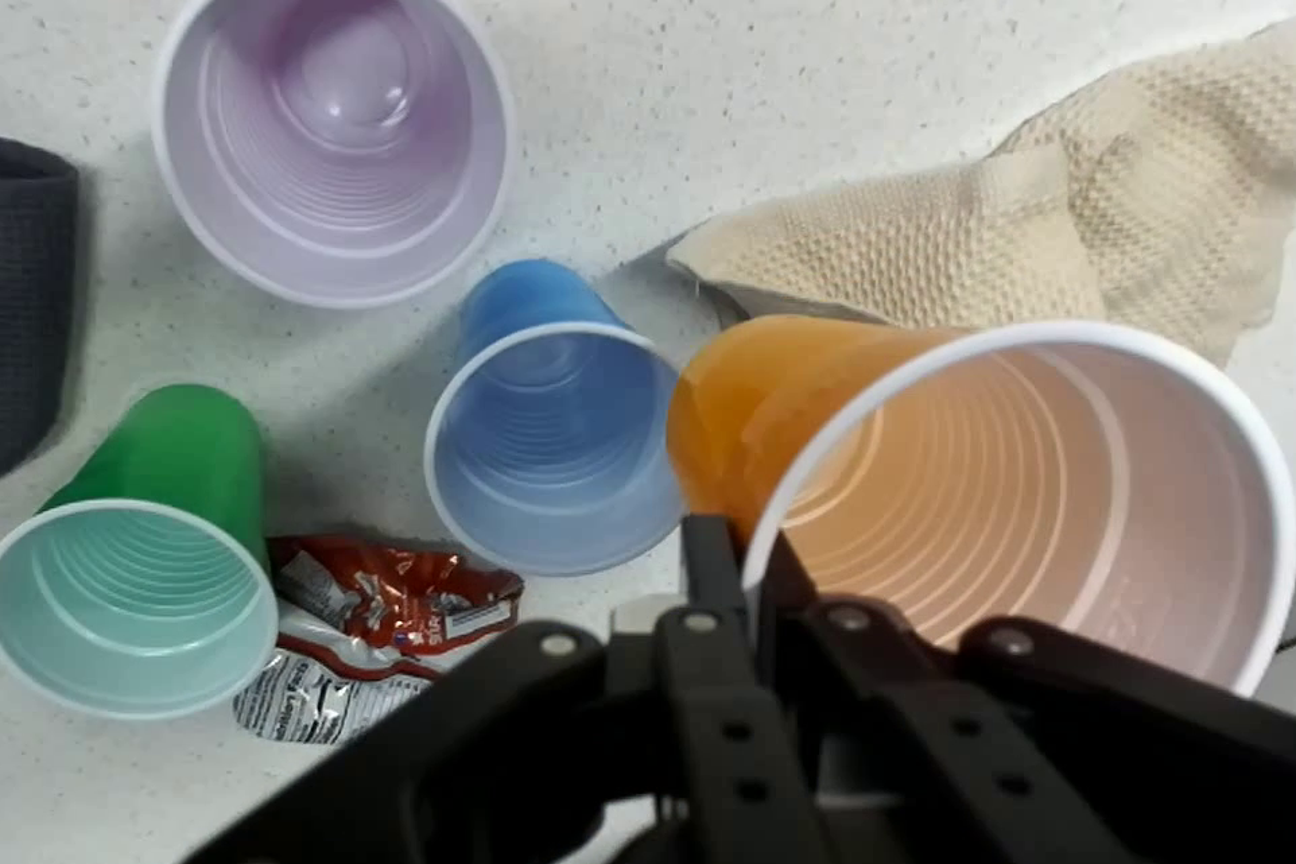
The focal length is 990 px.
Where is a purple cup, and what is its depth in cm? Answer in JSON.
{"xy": [332, 132], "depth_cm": 36.1}
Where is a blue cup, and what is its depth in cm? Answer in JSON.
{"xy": [547, 463], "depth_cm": 36.8}
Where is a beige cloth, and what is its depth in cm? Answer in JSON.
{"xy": [1116, 220], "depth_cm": 40.1}
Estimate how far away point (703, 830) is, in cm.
8.4
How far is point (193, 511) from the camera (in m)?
0.31
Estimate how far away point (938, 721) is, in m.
0.10
